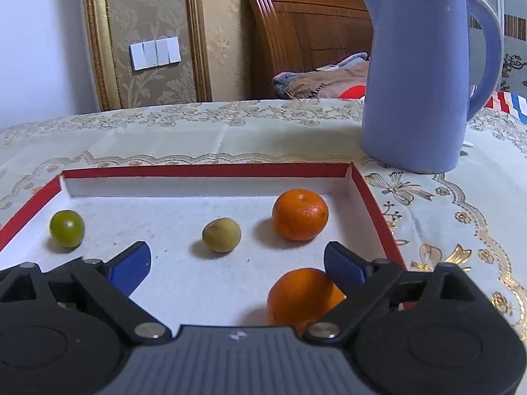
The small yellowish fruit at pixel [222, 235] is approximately 3.0 cm in width.
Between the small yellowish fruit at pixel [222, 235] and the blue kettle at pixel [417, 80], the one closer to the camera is the small yellowish fruit.
